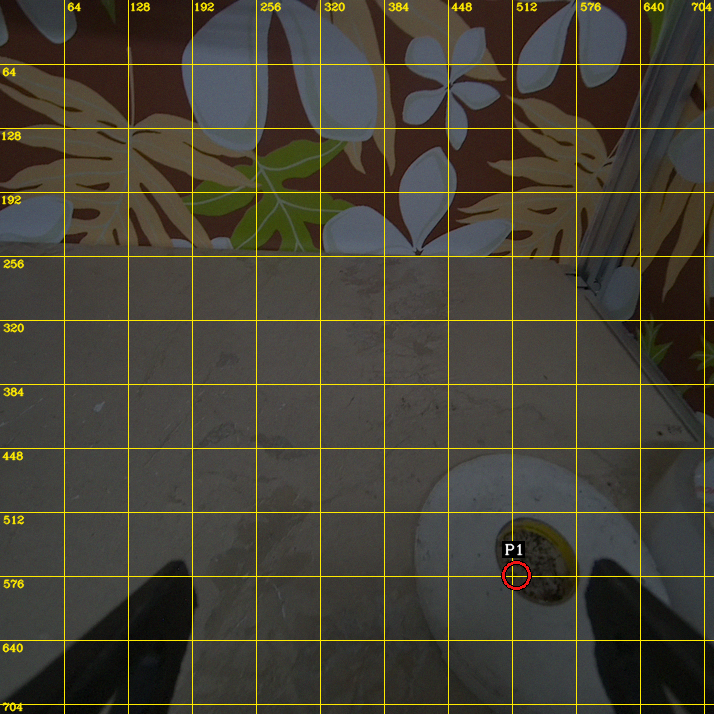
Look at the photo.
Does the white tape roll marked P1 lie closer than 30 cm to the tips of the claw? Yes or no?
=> yes
